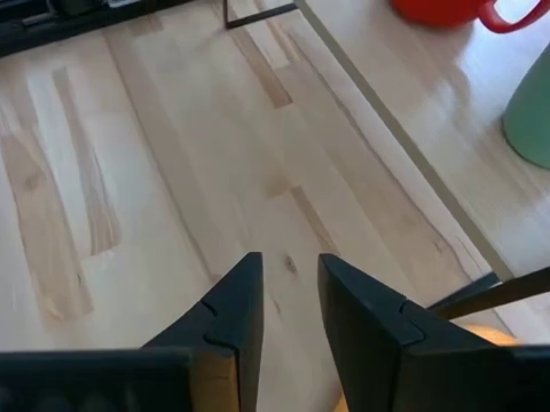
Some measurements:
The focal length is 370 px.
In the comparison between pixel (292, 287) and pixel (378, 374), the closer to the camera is pixel (378, 374).
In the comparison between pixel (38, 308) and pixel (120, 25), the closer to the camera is pixel (38, 308).
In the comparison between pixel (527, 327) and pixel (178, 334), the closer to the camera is pixel (178, 334).
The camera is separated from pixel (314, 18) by 0.277 metres.
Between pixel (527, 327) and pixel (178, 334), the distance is 0.377 metres.
